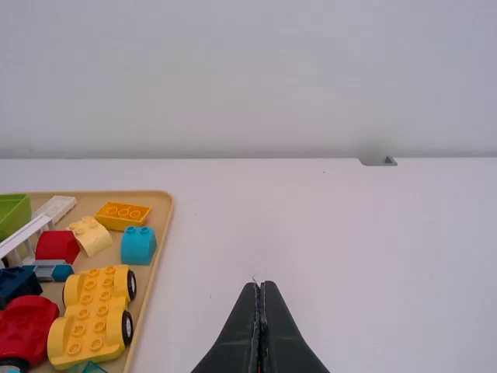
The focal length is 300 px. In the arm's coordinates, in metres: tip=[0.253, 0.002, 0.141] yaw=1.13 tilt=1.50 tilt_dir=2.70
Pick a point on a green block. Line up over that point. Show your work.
Green block: at (14, 214)
Spot straight below the gripper: below the image
Offset right in the image ~ -0.279 m
Offset up in the image ~ 0.224 m
Image right, in the arm's axes = (cos(yaw), sin(yaw)) = (cos(1.13), sin(1.13)) = (0.427, 0.904)
Image up, in the arm's axes = (-sin(yaw), cos(yaw)) = (-0.904, 0.427)
Move = offset right * image right + offset up * image up = -0.279 * (0.427, 0.904) + 0.224 * (-0.904, 0.427) = (-0.322, -0.157) m
Target = tip + move = (0.253, 0.002) + (-0.322, -0.157) = (-0.069, -0.155) m
Distance to move = sqrt((-0.322)**2 + (-0.157)**2) = 0.358 m
Lined up before the move (within 0.02 m)? 0.358 >= 0.02, so no
